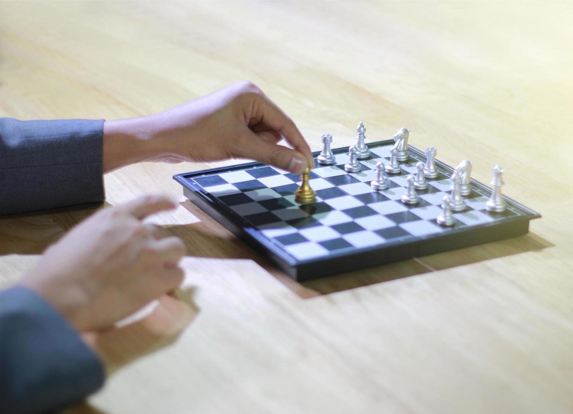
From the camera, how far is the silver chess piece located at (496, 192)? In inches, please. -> 44.3 inches.
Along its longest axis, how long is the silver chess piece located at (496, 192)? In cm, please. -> It's about 4.6 centimetres long.
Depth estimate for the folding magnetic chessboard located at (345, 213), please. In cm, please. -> It's 111.6 centimetres away.
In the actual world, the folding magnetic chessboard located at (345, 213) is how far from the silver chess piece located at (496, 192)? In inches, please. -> Around 5.9 inches.
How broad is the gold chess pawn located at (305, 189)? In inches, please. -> Around 0.7 inches, I'd say.
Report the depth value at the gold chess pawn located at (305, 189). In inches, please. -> Maybe 45.4 inches.
